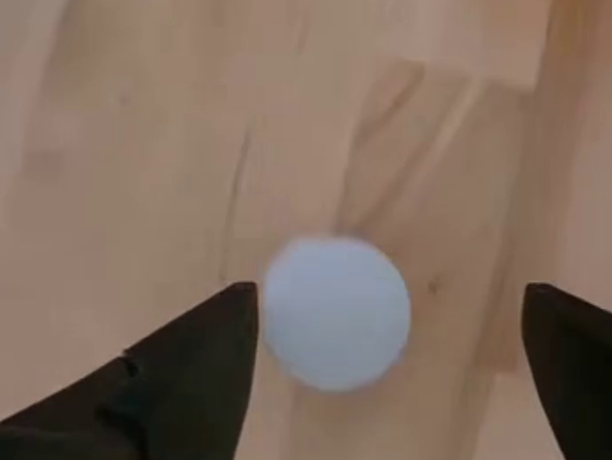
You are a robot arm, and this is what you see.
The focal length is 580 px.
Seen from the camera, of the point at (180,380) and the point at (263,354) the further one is the point at (263,354).
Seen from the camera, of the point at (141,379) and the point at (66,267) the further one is the point at (66,267).
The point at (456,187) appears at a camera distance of 158 mm.
